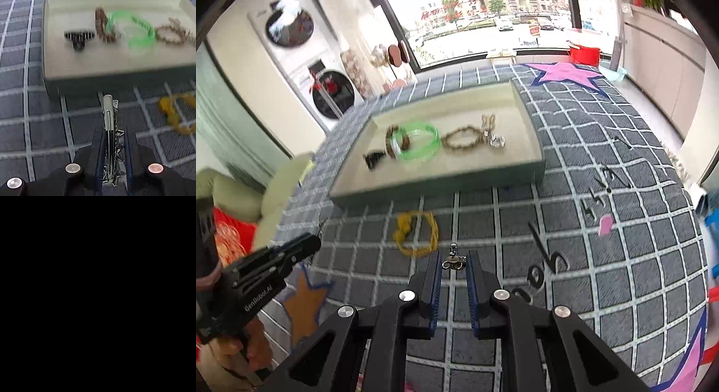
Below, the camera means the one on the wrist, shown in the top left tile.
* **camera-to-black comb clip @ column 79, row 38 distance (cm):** 24.6
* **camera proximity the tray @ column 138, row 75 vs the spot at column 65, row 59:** tray @ column 138, row 75
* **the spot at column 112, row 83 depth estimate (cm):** 20.9
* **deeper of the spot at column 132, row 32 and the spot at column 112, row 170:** spot at column 132, row 32
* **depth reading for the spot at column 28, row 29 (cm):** 27.9
